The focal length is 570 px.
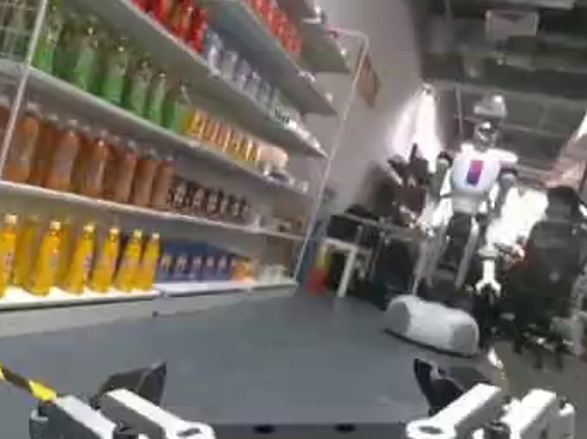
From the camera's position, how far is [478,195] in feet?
12.635

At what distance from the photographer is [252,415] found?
62.53 inches

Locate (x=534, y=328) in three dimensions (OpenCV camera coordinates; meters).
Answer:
(2.039, 0.929, 4.847)

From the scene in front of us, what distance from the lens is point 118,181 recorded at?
2.019 metres

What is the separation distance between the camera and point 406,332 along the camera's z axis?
3.940 metres

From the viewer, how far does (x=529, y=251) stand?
4.563 meters

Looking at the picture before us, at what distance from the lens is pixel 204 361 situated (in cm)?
200.2

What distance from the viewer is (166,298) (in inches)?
99.73

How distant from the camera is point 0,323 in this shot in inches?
60.92

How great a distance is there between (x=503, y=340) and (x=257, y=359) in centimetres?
338.4

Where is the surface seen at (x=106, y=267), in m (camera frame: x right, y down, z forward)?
(-0.686, 0.176, 2.047)

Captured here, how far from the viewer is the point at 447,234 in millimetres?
4103

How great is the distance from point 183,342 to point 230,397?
1.721 feet

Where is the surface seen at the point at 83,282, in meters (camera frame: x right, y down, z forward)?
(-0.725, 0.217, 1.910)
